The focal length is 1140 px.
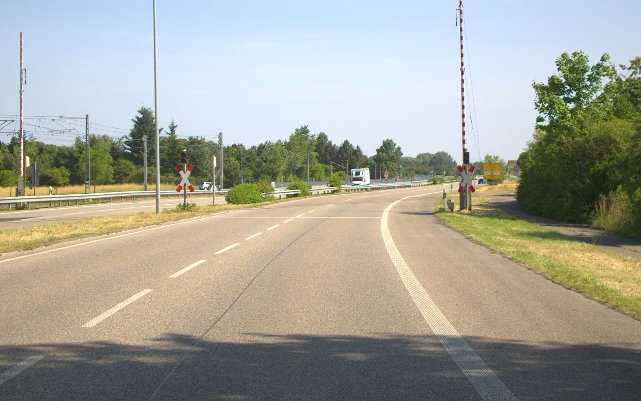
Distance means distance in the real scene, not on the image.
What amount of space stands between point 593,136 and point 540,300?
112ft

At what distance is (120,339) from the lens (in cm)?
1073

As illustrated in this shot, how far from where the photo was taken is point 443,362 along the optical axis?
9525mm

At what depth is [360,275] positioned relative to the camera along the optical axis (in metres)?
17.9

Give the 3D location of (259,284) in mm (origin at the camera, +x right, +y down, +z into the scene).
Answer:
(-839, 1254, 16391)

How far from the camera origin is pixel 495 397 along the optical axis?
26.4ft

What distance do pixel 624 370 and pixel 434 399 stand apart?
2.11 m

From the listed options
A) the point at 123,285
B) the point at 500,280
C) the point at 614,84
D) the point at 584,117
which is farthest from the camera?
the point at 614,84

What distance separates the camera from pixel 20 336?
35.9 feet

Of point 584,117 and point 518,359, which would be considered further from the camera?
point 584,117

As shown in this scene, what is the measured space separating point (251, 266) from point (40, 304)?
657 cm

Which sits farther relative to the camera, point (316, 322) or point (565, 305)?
point (565, 305)

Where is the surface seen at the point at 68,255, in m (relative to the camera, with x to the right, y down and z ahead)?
(-4.87, 1.14, 22.32)

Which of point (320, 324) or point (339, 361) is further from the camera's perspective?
point (320, 324)

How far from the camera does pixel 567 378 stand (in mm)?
8844

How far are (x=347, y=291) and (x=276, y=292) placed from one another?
957 mm

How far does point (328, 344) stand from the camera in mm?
10635

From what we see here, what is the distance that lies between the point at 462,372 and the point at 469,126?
148ft

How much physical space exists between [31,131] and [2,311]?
174 ft

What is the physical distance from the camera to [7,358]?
9.54 m

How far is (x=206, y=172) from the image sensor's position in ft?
168

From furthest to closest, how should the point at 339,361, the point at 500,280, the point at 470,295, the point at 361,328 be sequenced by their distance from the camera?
the point at 500,280
the point at 470,295
the point at 361,328
the point at 339,361

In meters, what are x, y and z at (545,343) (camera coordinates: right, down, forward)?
(2.13, 1.37, 10.72)
